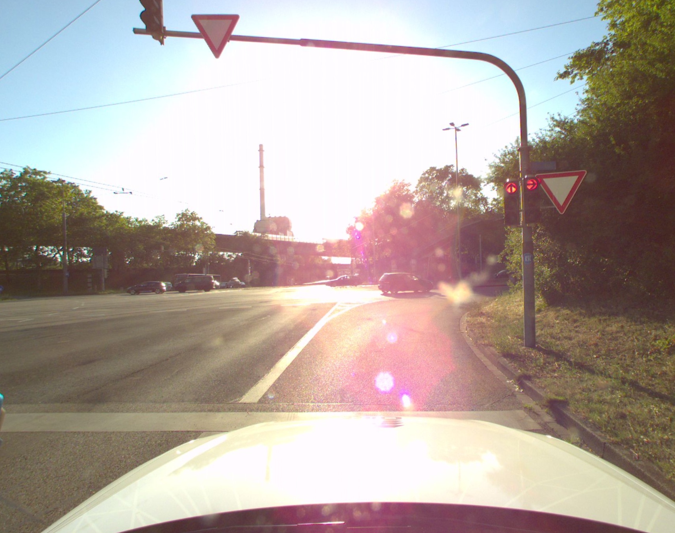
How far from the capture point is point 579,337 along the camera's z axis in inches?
261

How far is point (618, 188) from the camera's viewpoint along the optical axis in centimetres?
769

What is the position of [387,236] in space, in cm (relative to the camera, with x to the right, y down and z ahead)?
(1039, -591, 7605)

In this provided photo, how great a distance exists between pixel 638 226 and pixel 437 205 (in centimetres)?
6632

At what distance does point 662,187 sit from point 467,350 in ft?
14.9

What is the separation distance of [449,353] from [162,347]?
6.10 metres

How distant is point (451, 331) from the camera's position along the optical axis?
957 centimetres

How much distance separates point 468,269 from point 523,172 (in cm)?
6986

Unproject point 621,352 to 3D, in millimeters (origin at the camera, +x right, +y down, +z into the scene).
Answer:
(4406, 1315, 5532)

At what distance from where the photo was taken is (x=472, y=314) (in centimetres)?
1186

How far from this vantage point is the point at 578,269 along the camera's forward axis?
29.3 ft

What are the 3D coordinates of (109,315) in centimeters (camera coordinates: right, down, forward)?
(-982, 211, 1730)

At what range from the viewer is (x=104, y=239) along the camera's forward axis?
6284cm

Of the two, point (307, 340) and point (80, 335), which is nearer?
point (307, 340)

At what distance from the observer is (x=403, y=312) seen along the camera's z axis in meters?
14.4

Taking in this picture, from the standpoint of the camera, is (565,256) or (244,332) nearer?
(565,256)

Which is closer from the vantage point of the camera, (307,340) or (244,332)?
(307,340)

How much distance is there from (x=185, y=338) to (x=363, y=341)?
4615 millimetres

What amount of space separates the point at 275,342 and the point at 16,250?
63311mm

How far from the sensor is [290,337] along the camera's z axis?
9385 millimetres

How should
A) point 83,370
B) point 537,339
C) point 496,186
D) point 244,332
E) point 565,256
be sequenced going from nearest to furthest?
point 83,370 → point 537,339 → point 565,256 → point 244,332 → point 496,186

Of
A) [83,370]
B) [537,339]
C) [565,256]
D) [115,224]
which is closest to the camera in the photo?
[83,370]

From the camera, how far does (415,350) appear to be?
7354 mm
